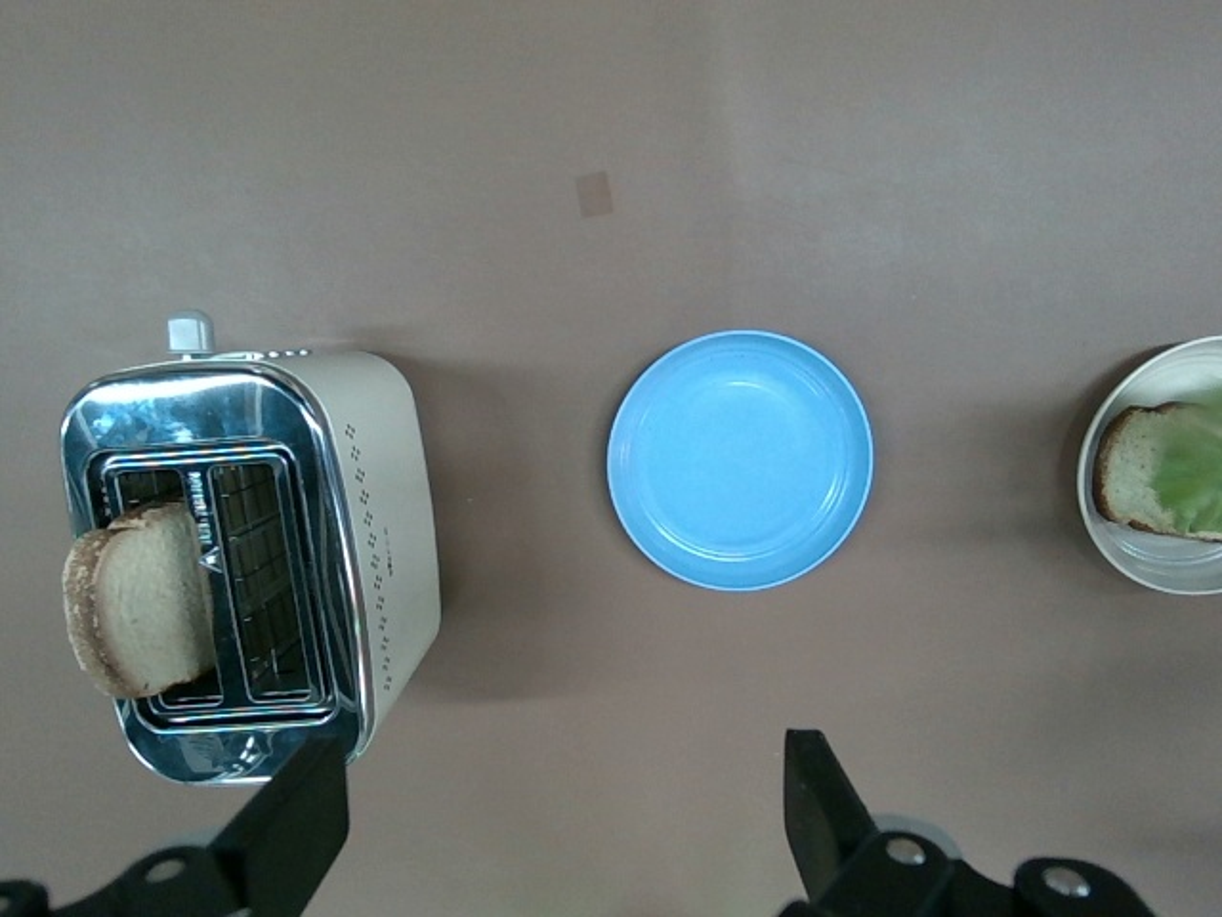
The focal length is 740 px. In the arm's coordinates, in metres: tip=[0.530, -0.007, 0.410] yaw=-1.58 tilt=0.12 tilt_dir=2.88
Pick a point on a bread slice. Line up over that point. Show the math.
Bread slice: at (138, 600)
Where the gripper would land: (618, 441)
Gap right in the image: about -0.251 m
Gap up in the image: about -0.048 m
Image right, in the arm's axes = (cos(yaw), sin(yaw)) = (cos(-1.58), sin(-1.58)) = (-0.009, -1.000)
Image up, in the arm's axes = (-sin(yaw), cos(yaw)) = (1.000, -0.009)
Move = gap right * image right + gap up * image up = -0.251 * (-0.009, -1.000) + (-0.048) * (1.000, -0.009) = (-0.046, 0.251) m
New position = tip + move = (0.530, -0.007) + (-0.046, 0.251) = (0.484, 0.244) m
Length of the move = sqrt((-0.046)^2 + 0.251^2) = 0.255 m
Lined up to begin with (within 0.02 m)? 0.255 >= 0.02, so no
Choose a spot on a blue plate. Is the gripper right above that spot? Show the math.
Blue plate: at (739, 453)
Where the gripper would land: (618, 441)
Gap right in the image: about 0.092 m
Gap up in the image: about -0.013 m
Image right, in the arm's axes = (cos(yaw), sin(yaw)) = (cos(-1.58), sin(-1.58)) = (-0.009, -1.000)
Image up, in the arm's axes = (-sin(yaw), cos(yaw)) = (1.000, -0.009)
Move = gap right * image right + gap up * image up = 0.092 * (-0.009, -1.000) + (-0.013) * (1.000, -0.009) = (-0.014, -0.092) m
New position = tip + move = (0.530, -0.007) + (-0.014, -0.092) = (0.516, -0.099) m
Length of the move = sqrt((-0.014)^2 + (-0.092)^2) = 0.093 m
Lined up (within 0.02 m)? 0.093 >= 0.02, so no
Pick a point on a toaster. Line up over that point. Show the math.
Toaster: at (291, 449)
Where the gripper would land: (618, 441)
Gap right in the image: about -0.170 m
Gap up in the image: about 0.027 m
Image right, in the arm's axes = (cos(yaw), sin(yaw)) = (cos(-1.58), sin(-1.58)) = (-0.009, -1.000)
Image up, in the arm's axes = (-sin(yaw), cos(yaw)) = (1.000, -0.009)
Move = gap right * image right + gap up * image up = -0.170 * (-0.009, -1.000) + 0.027 * (1.000, -0.009) = (0.029, 0.170) m
New position = tip + move = (0.530, -0.007) + (0.029, 0.170) = (0.559, 0.163) m
Length of the move = sqrt(0.029^2 + 0.170^2) = 0.172 m
Lined up to begin with (within 0.02 m)? 0.172 >= 0.02, so no
